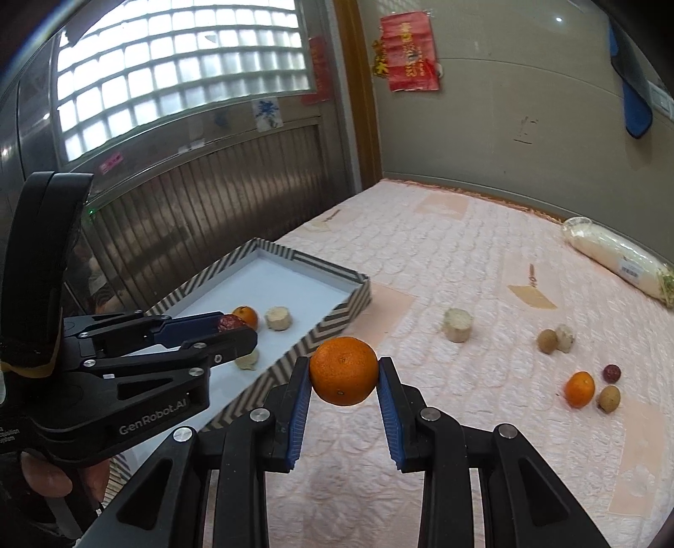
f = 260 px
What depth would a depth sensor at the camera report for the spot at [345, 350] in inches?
Looking through the camera, the spot at [345, 350] is about 4.4 inches away.
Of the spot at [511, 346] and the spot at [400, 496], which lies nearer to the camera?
Of the spot at [511, 346] and the spot at [400, 496], the one in front from the camera's view is the spot at [400, 496].
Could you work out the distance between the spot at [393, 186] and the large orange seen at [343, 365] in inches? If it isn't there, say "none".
Between the spot at [393, 186] and the large orange seen at [343, 365], the distance is 24.5 inches.
